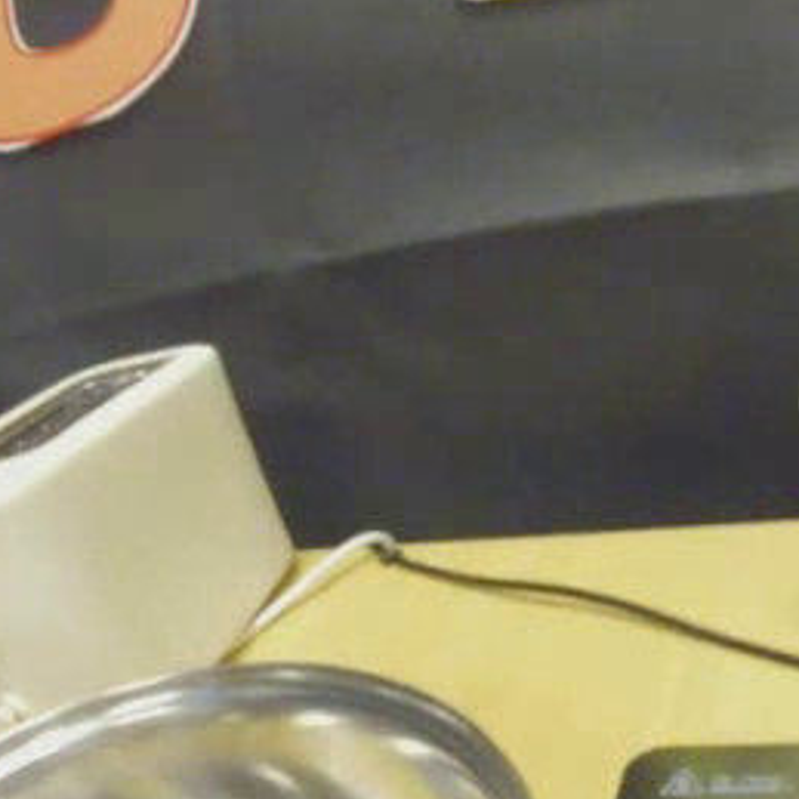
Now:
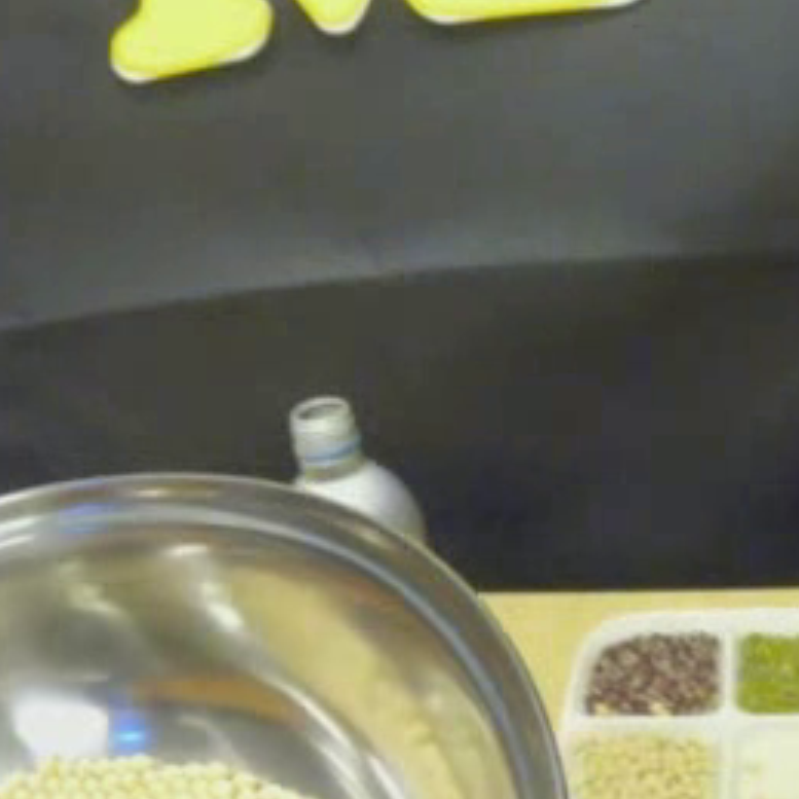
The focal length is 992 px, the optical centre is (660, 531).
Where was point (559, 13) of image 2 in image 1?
out of view
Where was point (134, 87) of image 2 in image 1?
[471, 6]
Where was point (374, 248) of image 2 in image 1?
[757, 166]
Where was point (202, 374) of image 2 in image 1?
[551, 301]
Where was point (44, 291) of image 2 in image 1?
[362, 222]
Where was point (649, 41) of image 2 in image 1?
out of view
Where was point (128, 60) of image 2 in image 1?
out of view
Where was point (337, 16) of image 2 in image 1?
out of view
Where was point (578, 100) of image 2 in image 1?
out of view
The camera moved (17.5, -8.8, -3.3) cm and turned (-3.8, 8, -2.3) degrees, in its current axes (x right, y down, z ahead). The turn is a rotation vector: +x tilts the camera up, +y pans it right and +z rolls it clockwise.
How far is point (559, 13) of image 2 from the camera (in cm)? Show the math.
Match in image 1: out of view, so can't triangulate
Estimated depth ≈ 51.9 cm
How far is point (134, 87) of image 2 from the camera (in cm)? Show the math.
Match in image 1: (471, 6)
Lens distortion: too large to triangulate
Estimated depth ≈ 53.6 cm
